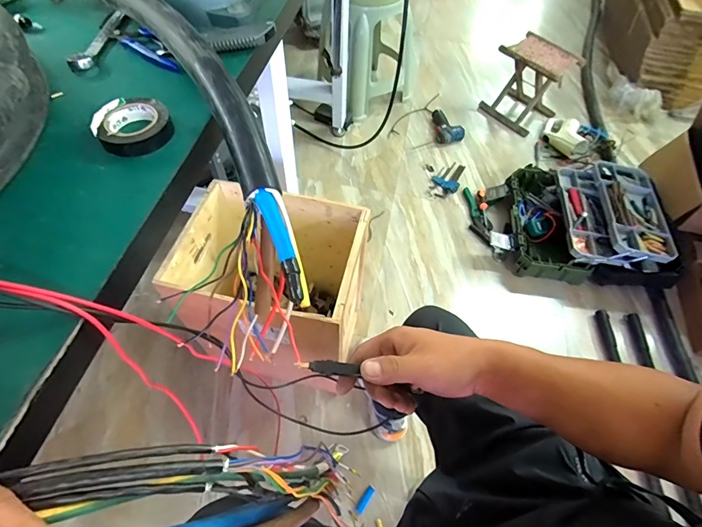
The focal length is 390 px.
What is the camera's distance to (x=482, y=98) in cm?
198.7

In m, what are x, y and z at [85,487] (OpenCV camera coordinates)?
(-0.169, 0.142, 0.246)

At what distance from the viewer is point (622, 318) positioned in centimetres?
128.2

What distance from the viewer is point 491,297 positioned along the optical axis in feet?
4.36

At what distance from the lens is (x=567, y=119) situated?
1845 mm

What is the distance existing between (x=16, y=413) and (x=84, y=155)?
0.818 feet

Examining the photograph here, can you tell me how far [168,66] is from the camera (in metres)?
0.48

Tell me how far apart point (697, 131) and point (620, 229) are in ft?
1.73

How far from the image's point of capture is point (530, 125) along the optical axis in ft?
6.29

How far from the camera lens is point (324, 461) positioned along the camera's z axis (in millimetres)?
446

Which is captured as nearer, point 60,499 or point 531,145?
point 60,499

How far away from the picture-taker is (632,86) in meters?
1.94

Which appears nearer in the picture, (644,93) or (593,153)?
(593,153)

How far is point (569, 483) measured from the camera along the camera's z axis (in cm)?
44.0

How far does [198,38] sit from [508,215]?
1267 millimetres

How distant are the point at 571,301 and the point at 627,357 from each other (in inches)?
9.30

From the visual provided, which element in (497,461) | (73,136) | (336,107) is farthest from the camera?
(336,107)

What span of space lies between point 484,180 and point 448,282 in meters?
0.59

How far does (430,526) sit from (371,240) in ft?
3.40

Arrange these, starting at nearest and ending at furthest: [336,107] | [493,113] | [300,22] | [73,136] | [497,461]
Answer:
[73,136], [497,461], [336,107], [493,113], [300,22]

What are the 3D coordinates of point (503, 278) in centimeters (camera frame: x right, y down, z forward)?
(53.4, 5.3, 135.7)

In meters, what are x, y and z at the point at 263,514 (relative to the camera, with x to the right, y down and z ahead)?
(-0.080, 0.230, 0.355)

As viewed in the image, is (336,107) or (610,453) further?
(336,107)
